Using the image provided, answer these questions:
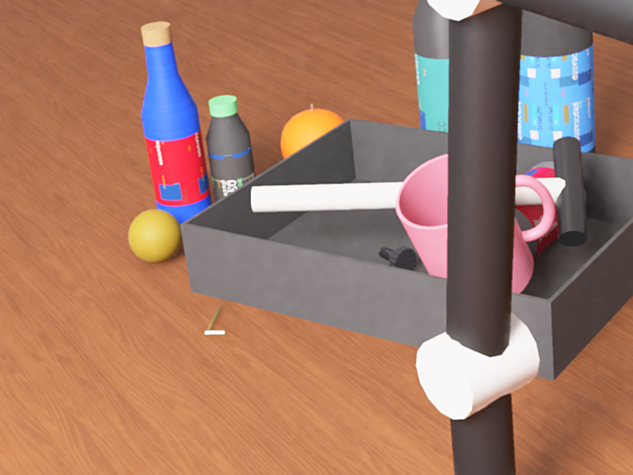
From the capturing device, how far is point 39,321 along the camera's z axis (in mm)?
1374

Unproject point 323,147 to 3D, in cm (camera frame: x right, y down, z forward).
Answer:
(0.7, -9.9, 153.9)

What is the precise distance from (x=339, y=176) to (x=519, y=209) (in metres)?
0.302

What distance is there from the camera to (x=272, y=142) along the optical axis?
1742 millimetres

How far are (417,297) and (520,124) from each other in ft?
1.169

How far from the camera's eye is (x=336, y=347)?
126.4cm

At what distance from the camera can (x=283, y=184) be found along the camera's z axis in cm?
148.9

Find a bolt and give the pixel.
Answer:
[399,257]

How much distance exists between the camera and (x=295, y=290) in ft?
4.298

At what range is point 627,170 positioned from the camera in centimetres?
139.4

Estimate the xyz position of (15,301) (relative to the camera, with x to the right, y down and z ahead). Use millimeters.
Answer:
(-307, 65, 1420)

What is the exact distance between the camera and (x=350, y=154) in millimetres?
1587

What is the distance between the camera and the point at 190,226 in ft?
4.455

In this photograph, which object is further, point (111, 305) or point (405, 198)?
point (111, 305)

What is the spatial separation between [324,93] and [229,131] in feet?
1.347

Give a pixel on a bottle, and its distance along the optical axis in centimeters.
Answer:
[172, 131], 145.8 centimeters

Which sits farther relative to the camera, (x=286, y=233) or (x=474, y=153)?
(x=286, y=233)

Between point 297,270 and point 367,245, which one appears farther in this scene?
point 367,245

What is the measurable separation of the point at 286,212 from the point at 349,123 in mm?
142
